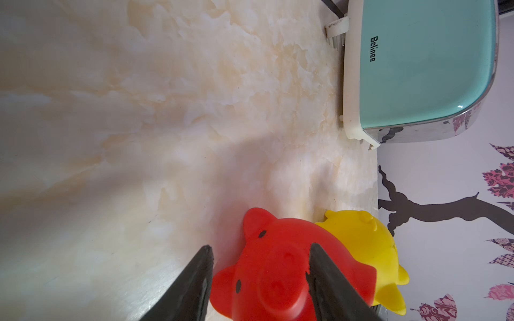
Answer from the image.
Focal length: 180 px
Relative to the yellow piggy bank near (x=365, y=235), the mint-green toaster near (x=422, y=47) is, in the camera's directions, 11.5cm right, 25.6cm up and 4.4cm forward.
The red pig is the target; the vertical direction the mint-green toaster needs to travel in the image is down.
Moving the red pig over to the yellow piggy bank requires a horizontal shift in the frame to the right.
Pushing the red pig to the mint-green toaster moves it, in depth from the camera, farther
